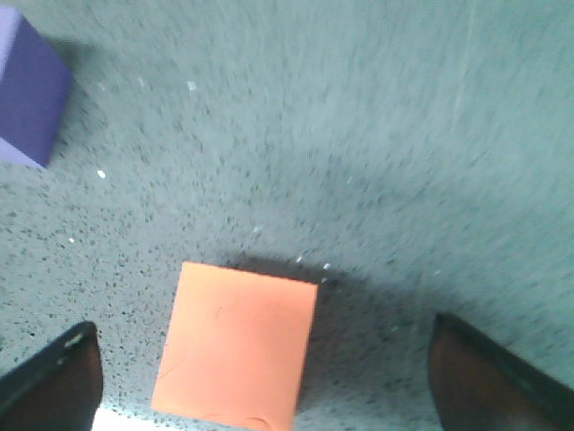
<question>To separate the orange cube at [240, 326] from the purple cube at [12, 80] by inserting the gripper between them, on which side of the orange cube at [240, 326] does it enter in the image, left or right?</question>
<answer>left</answer>
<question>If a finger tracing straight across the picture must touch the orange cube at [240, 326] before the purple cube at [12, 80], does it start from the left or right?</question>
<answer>right</answer>
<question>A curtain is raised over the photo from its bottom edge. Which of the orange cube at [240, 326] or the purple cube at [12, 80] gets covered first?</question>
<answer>the orange cube</answer>
